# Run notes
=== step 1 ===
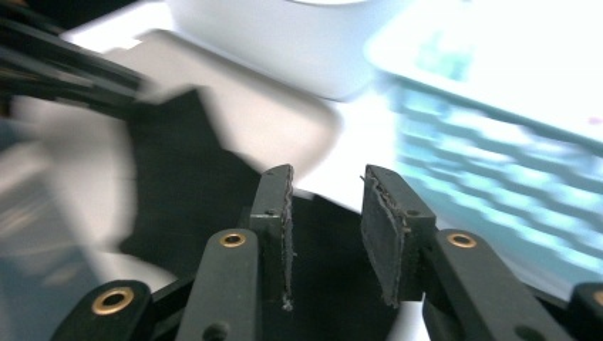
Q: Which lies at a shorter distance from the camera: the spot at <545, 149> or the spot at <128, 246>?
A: The spot at <545, 149>.
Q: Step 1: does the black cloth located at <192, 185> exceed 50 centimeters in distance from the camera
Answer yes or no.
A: No.
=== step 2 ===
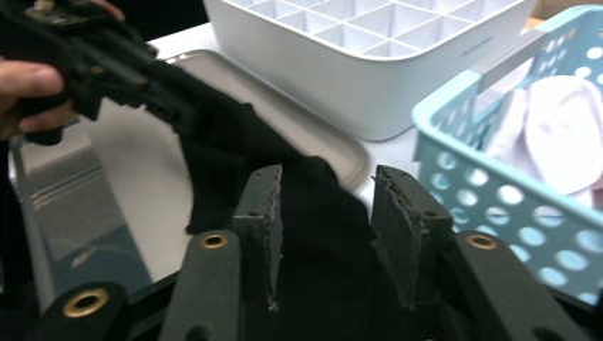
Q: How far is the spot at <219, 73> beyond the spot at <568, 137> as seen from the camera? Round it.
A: 17 centimeters.
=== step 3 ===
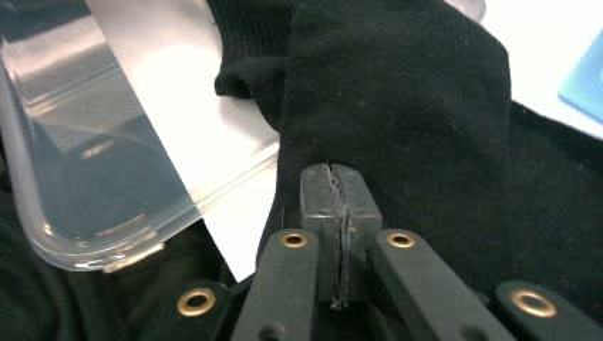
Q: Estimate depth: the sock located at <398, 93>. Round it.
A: 9 centimeters.
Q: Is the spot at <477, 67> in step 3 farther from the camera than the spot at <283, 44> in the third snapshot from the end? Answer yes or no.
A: No.
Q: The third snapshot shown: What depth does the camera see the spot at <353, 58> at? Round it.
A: 10 centimeters.
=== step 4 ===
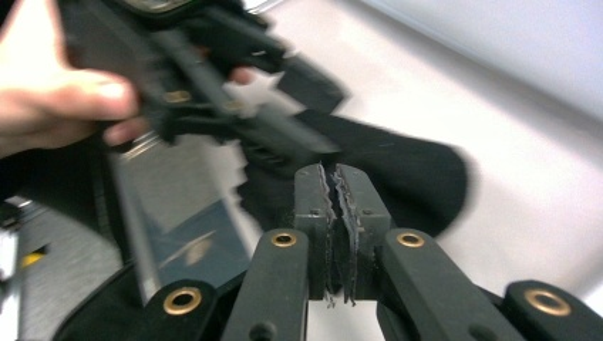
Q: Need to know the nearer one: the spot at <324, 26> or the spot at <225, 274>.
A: The spot at <225, 274>.
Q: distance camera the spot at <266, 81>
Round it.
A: 24 centimeters.
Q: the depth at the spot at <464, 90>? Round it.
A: 19 centimeters.
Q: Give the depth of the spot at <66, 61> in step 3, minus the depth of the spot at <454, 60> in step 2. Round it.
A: -7 centimeters.
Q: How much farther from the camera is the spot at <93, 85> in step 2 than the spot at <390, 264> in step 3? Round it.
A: 12 centimeters.
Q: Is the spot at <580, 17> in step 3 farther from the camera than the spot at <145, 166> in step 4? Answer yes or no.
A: No.
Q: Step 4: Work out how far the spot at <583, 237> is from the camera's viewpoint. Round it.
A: 13 centimeters.
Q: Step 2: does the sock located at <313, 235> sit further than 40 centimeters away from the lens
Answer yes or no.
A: No.
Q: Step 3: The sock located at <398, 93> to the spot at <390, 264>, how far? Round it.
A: 6 centimeters.
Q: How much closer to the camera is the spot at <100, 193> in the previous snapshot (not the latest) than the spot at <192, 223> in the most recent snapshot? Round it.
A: 6 centimeters.
